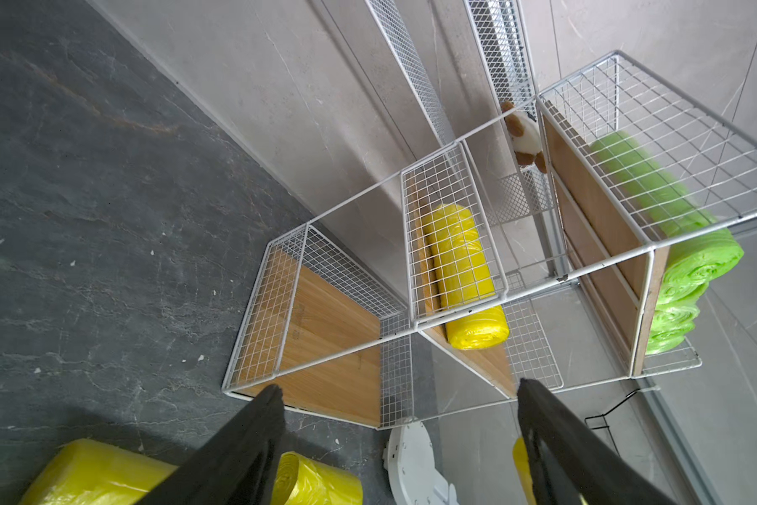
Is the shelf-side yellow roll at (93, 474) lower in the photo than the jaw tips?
Yes.

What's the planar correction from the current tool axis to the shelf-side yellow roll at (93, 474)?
19.8 centimetres to the left and 11.8 centimetres down.

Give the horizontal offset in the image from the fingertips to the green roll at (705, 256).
19.9 centimetres to the right.

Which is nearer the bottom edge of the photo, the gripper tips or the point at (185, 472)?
The point at (185, 472).

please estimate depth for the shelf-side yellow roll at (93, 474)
~18.1 centimetres.

